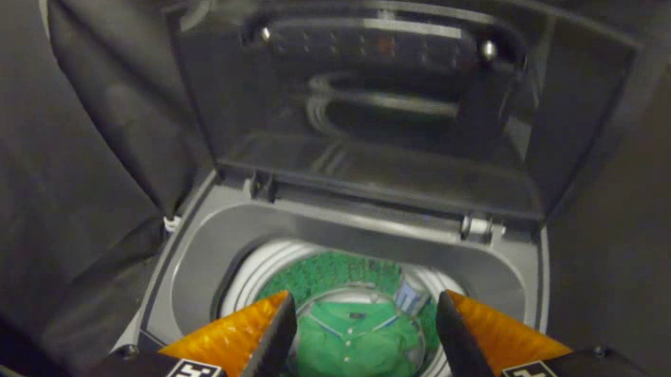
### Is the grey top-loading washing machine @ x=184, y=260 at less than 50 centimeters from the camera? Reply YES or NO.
YES.

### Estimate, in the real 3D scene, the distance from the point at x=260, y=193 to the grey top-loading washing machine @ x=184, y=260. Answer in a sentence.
That's roughly 10.3 centimeters.

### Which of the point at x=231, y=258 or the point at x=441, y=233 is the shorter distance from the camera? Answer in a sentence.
The point at x=441, y=233 is the nearer one.

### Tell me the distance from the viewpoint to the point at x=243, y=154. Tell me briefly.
Depth: 29.2 centimeters.

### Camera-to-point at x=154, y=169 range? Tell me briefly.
Maybe 86.6 centimeters.

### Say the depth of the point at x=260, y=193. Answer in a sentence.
I'd estimate 27.9 centimeters.

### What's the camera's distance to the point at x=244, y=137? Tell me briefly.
Depth: 27.8 centimeters.

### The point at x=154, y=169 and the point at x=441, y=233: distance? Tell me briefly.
Best guess: 93.1 centimeters.

